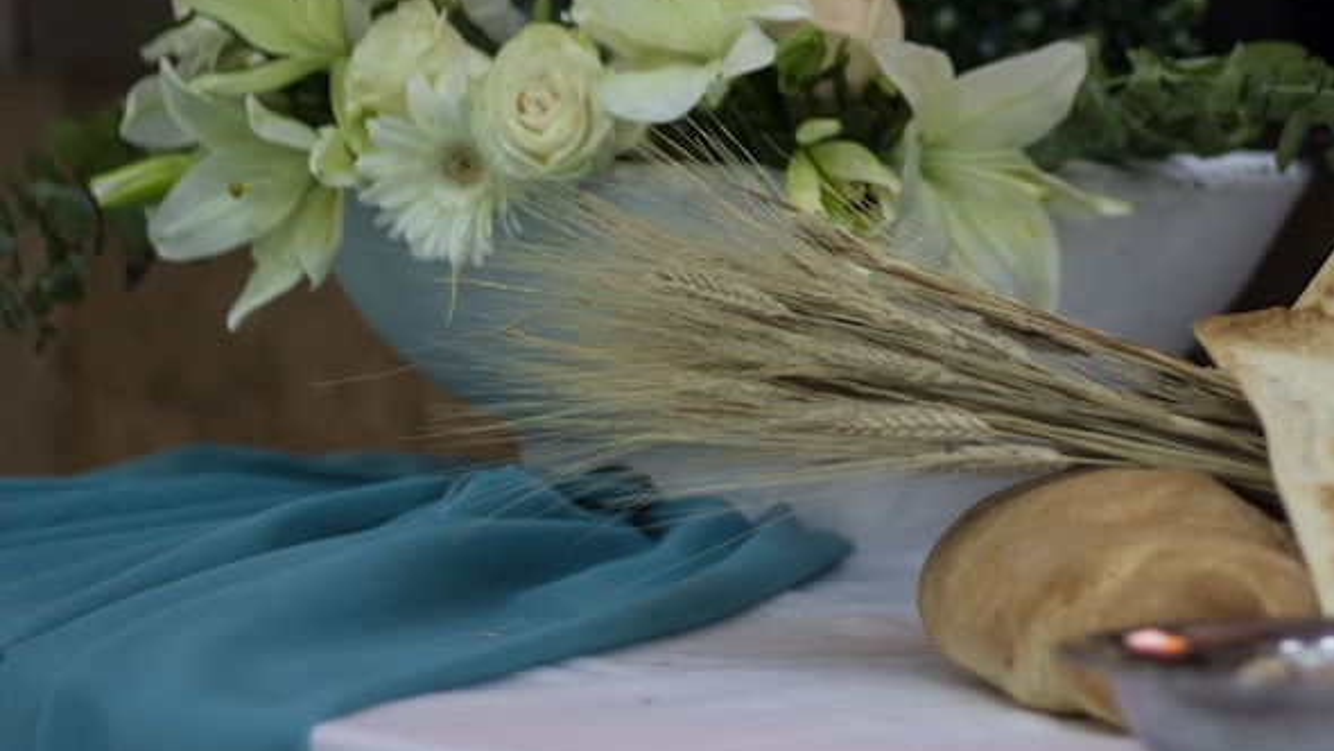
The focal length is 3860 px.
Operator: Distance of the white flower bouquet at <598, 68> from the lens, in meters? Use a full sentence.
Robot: The white flower bouquet at <598, 68> appears at a camera distance of 1.45 m.
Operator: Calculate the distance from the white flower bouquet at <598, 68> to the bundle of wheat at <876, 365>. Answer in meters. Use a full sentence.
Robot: The direct distance between the white flower bouquet at <598, 68> and the bundle of wheat at <876, 365> works out to 0.23 m.
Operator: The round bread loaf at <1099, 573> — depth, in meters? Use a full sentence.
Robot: From where the picture was taken, the round bread loaf at <1099, 573> is about 1.23 m away.
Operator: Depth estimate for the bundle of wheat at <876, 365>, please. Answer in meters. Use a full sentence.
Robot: From the viewpoint of this photo, the bundle of wheat at <876, 365> is 1.28 m away.
